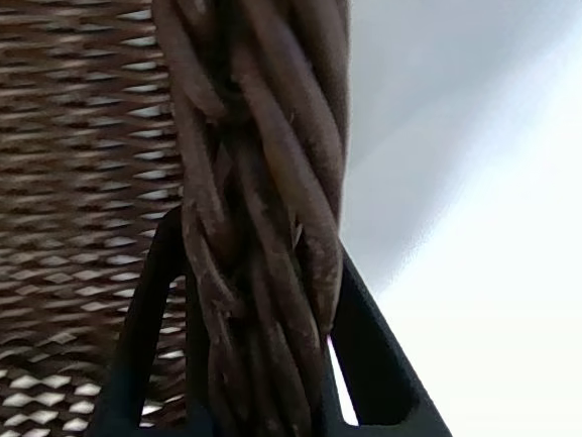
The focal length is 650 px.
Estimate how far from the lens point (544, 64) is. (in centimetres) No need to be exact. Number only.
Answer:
21
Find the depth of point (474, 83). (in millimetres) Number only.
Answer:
214
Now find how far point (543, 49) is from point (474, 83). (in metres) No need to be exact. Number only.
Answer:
0.02
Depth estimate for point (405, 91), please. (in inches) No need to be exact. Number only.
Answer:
9
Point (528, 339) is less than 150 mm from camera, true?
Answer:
No
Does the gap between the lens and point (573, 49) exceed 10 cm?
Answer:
Yes
